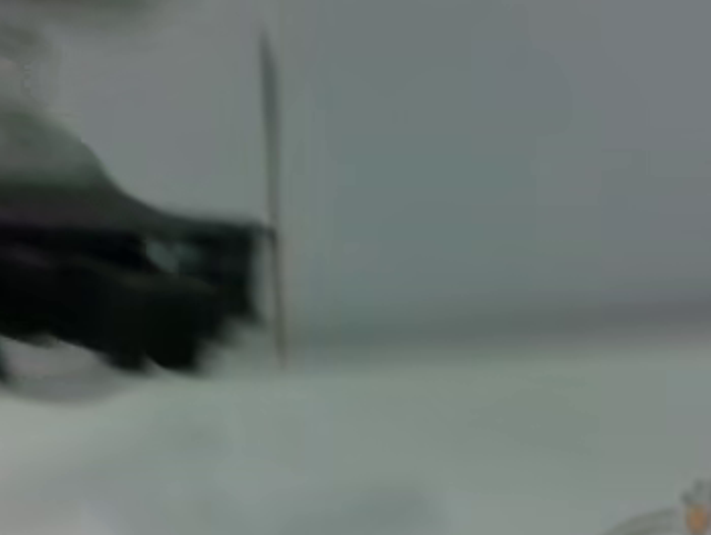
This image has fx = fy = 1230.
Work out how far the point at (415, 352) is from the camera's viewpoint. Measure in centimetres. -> 74.1
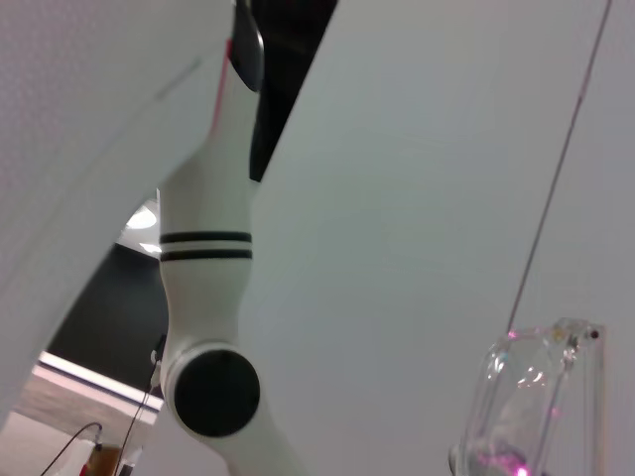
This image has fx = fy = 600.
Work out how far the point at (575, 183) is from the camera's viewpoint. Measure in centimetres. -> 83.5
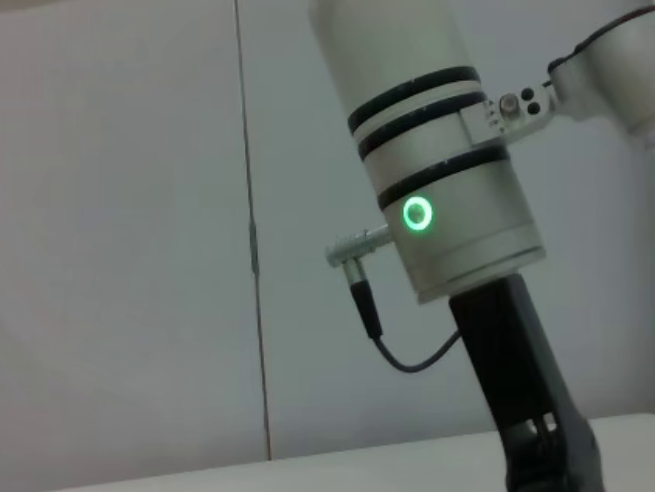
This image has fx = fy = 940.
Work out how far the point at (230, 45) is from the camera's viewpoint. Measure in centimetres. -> 78.7
